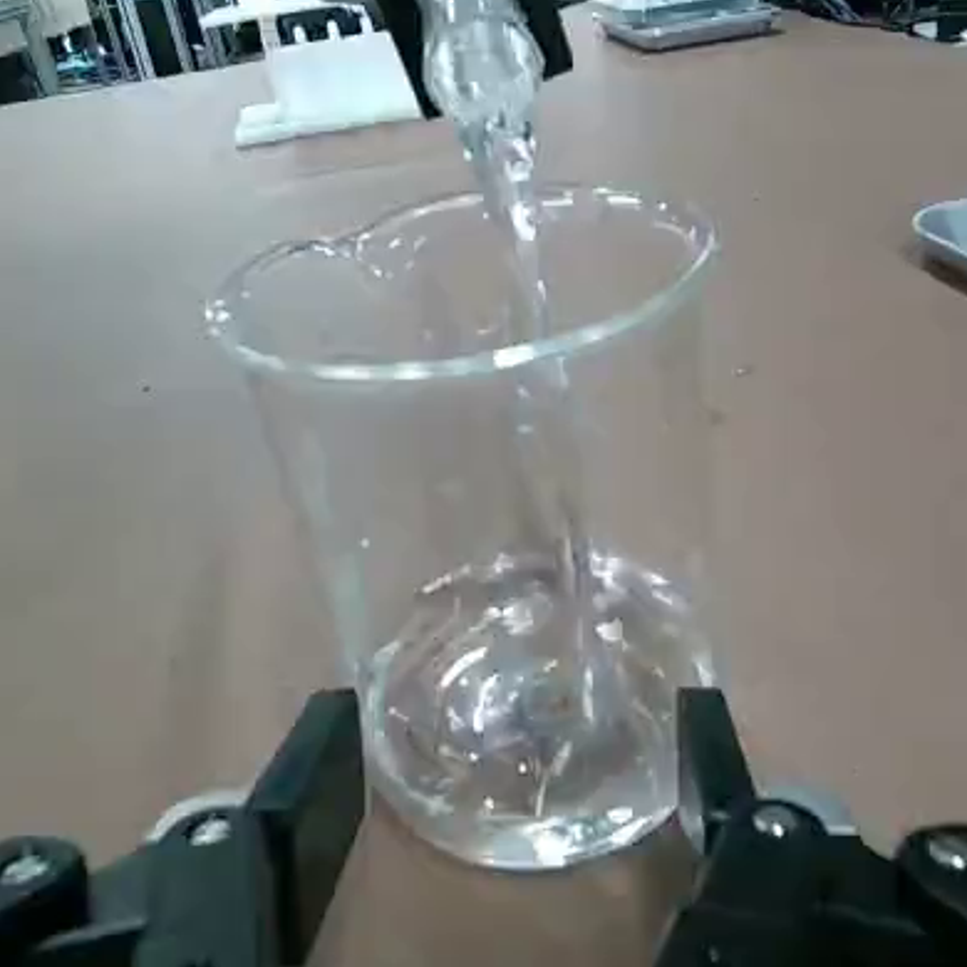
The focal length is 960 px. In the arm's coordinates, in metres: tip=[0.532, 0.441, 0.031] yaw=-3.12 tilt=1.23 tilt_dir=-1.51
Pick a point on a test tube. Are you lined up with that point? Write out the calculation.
Test tube: pixel (467, 18)
Spot straight below the gripper: (531, 761)
Gap right in the picture ≈ -0.002 m
Gap up in the picture ≈ 0.095 m
Picture right, in the arm's axes = (cos(yaw), sin(yaw)) = (cos(-3.12), sin(-3.12)) = (-1.000, -0.022)
Picture up, in the arm's axes = (-sin(yaw), cos(yaw)) = (0.022, -1.000)
Move = gap right × picture right + gap up × picture up = -0.002 × (-1.000, -0.022) + 0.095 × (0.022, -1.000) = (0.004, -0.095) m
Goal = tip + move = (0.532, 0.441) + (0.004, -0.095) = (0.536, 0.346) m
Length of the move = √(0.004² + (-0.095)²) = 0.095 m
Lined up (within 0.02 m)? 0.095 ≥ 0.02, so no
